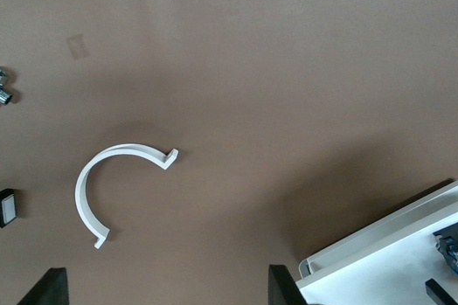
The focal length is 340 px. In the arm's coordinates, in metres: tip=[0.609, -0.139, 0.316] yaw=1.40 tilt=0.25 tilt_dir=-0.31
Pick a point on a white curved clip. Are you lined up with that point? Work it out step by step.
White curved clip: pixel (142, 151)
Where the gripper would land: (192, 112)
Error right in the picture ≈ -0.068 m
Error up in the picture ≈ -0.052 m
Picture right, in the arm's axes = (cos(yaw), sin(yaw)) = (cos(1.40), sin(1.40)) = (0.170, 0.985)
Picture up, in the arm's axes = (-sin(yaw), cos(yaw)) = (-0.985, 0.170)
Move = error right × picture right + error up × picture up = -0.068 × (0.170, 0.985) + (-0.052) × (-0.985, 0.170) = (0.040, -0.076) m
Goal = tip + move = (0.609, -0.139) + (0.040, -0.076) = (0.649, -0.215) m
Length of the move = √(0.040² + (-0.076)²) = 0.086 m
Lined up (within 0.02 m)? 0.086 ≥ 0.02, so no
